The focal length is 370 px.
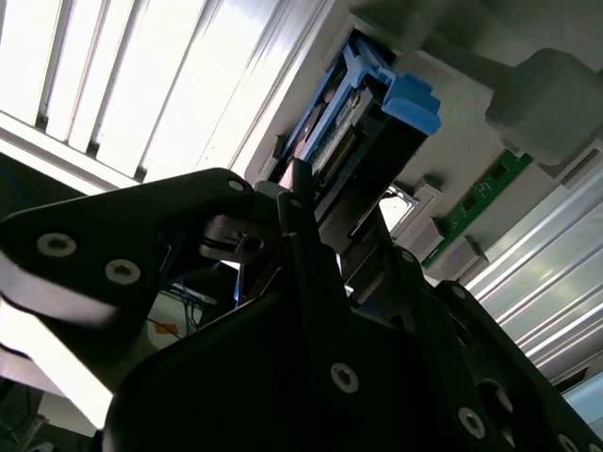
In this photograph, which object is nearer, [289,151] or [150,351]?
[150,351]

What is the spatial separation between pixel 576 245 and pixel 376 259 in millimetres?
280

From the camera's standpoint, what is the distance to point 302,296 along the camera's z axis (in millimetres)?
77

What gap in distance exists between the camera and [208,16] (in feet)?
0.772

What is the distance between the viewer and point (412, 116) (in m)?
0.102

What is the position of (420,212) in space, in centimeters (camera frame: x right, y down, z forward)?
(9.3, -0.9, 28.7)

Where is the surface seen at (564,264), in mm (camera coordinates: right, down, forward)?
(232, 35, 323)

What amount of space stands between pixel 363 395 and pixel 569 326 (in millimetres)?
399

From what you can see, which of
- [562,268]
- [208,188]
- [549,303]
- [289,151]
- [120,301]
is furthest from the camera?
[549,303]

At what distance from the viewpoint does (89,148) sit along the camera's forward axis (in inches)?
11.49

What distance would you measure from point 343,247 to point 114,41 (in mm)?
219

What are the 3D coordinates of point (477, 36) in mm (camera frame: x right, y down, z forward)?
(109, -116, 228)

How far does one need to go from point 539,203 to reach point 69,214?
1.046 ft

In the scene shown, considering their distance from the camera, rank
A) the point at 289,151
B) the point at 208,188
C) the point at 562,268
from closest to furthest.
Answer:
1. the point at 208,188
2. the point at 289,151
3. the point at 562,268

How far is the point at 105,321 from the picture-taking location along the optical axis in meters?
0.065

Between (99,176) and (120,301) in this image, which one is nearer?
(120,301)

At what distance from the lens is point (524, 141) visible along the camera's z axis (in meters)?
0.123

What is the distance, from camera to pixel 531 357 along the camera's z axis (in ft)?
1.278

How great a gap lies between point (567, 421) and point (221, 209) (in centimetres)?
9.9

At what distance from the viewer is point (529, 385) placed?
9.3 centimetres

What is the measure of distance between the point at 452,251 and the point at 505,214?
5.0 cm

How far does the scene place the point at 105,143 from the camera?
28.7 cm

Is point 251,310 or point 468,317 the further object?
point 468,317
